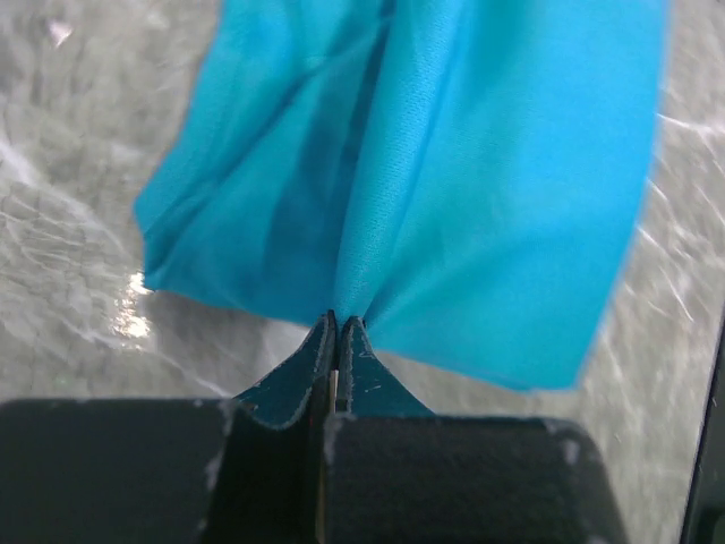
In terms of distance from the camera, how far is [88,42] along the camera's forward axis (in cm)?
16.3

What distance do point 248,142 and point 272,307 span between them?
7.0 cm

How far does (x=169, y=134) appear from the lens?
175mm

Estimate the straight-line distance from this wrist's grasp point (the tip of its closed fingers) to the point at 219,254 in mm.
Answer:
66

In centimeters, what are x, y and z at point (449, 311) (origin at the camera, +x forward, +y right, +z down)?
(21.4, 4.3, 1.7)

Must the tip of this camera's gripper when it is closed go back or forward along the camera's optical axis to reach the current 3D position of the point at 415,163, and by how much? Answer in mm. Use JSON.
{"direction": "forward", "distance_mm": 22}

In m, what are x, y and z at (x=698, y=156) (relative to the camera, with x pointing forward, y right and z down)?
(0.292, 0.225, -0.079)

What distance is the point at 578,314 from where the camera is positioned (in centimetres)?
25.5

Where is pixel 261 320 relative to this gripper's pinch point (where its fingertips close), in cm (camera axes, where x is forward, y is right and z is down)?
(4.2, -3.7, 0.2)

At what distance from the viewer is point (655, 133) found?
0.272m

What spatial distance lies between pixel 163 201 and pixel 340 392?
0.412 feet

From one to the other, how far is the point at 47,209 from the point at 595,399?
0.297 metres

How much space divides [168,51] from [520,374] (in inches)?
8.94

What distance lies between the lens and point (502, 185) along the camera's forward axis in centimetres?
22.0

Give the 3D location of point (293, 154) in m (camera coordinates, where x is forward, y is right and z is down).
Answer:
(0.190, -0.029, -0.052)

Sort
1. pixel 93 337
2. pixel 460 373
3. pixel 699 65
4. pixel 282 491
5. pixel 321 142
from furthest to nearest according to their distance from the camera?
pixel 699 65
pixel 460 373
pixel 321 142
pixel 93 337
pixel 282 491

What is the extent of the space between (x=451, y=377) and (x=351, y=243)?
10.7cm

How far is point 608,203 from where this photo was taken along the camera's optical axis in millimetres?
258

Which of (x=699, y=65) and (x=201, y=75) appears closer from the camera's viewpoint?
(x=201, y=75)

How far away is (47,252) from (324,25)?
0.476ft

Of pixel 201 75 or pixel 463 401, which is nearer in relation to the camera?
pixel 201 75

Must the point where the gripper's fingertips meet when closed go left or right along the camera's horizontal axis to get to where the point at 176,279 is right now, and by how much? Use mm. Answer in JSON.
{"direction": "left", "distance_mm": 68}

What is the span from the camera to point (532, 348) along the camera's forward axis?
0.794 ft

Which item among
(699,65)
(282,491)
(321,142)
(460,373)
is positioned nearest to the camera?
(282,491)

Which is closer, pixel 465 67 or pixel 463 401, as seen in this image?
pixel 465 67

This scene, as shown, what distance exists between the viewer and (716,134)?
29.8 centimetres

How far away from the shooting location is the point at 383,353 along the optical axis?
0.700 ft
